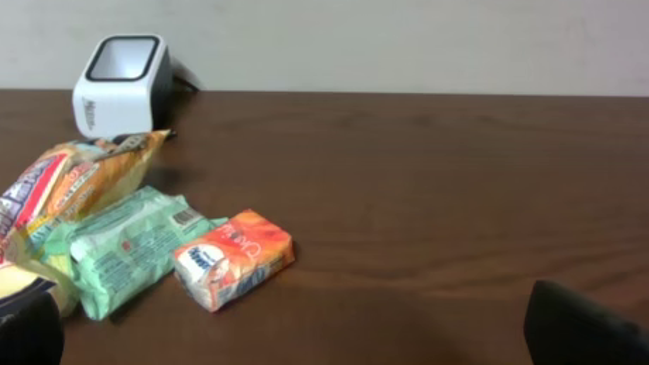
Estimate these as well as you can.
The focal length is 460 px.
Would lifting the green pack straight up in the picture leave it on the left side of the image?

yes

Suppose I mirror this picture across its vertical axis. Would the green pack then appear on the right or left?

right

